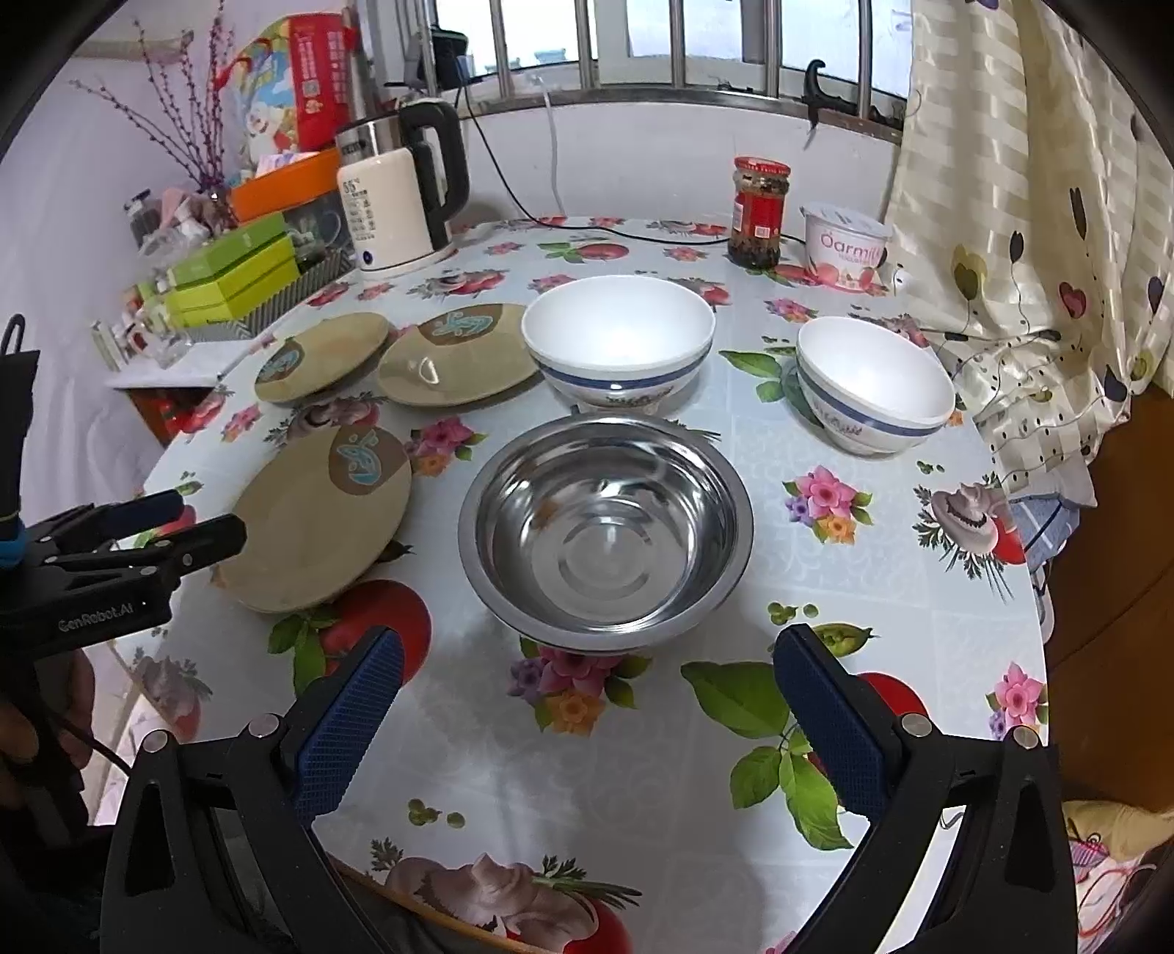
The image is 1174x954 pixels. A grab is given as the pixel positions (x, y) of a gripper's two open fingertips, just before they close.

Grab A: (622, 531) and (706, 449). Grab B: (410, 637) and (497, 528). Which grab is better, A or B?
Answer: A

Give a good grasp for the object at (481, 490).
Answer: [[666, 542], [757, 534]]

